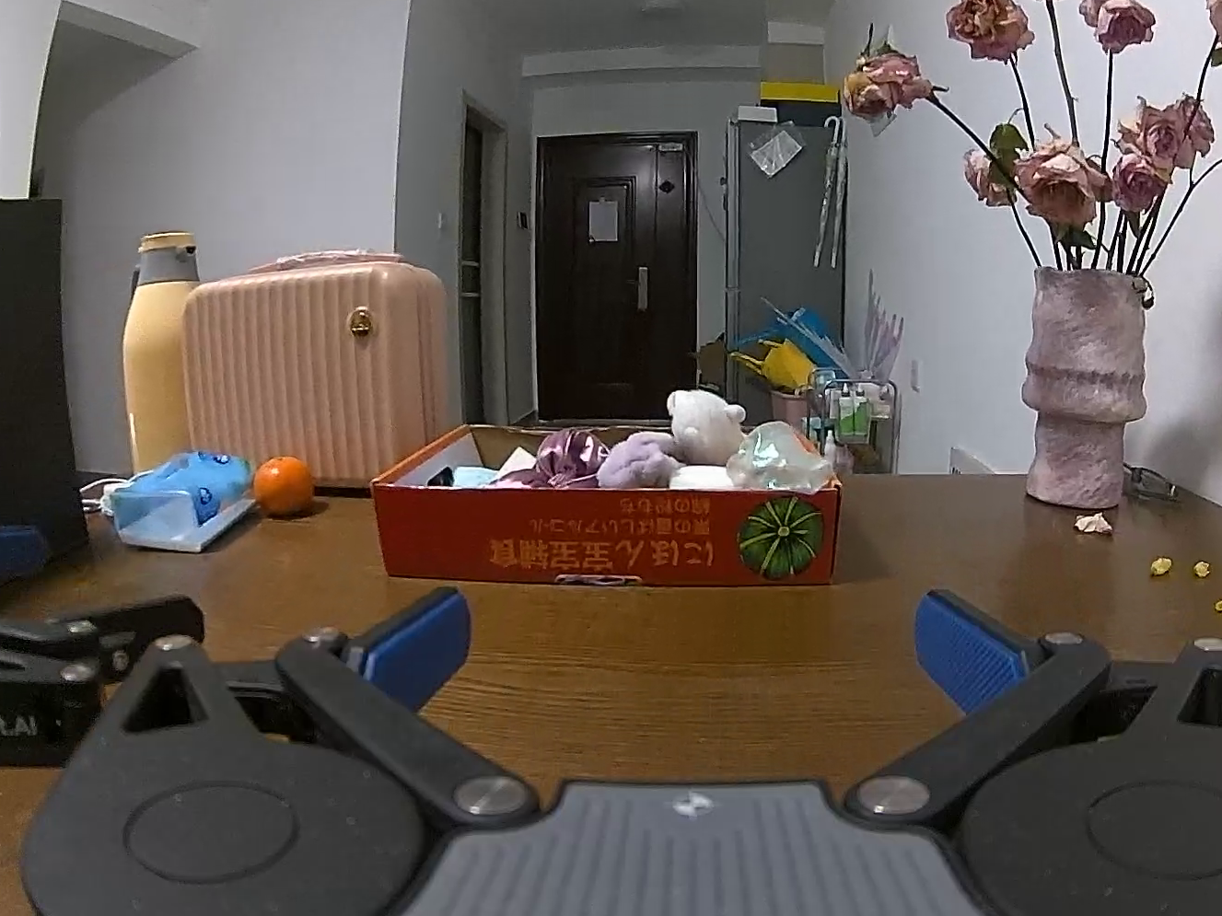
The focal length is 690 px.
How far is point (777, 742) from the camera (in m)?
0.294
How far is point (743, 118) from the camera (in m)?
3.012
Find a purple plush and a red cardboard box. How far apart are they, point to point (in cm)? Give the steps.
Purple plush: at (636, 462), depth ≈ 49.5 cm
Red cardboard box: at (602, 539), depth ≈ 45.7 cm
Difference across the image ≈ 5.4 cm
Depth difference = 49.5 − 45.7 = 3.8 cm
Total distance = √(difference across the image² + depth difference²) = √(5.4² + 3.8²) = 6.6 cm
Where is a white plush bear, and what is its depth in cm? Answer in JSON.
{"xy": [705, 425], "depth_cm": 53.3}
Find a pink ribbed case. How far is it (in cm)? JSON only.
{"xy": [317, 373], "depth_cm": 62.4}
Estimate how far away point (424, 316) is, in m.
0.670
